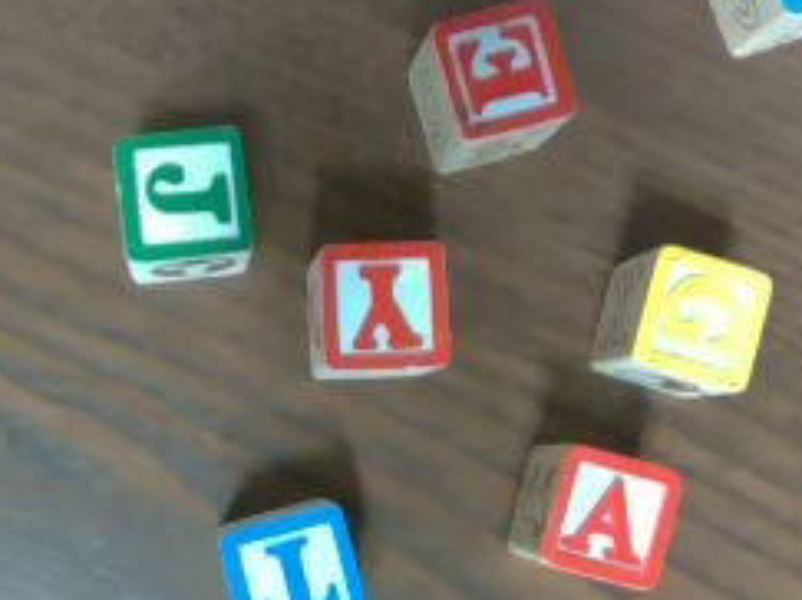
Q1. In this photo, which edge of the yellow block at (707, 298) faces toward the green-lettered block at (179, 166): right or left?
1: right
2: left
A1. 2

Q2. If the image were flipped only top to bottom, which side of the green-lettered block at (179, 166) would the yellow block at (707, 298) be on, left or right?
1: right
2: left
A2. 1

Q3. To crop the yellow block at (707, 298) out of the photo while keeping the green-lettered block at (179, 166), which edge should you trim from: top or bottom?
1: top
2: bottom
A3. 2

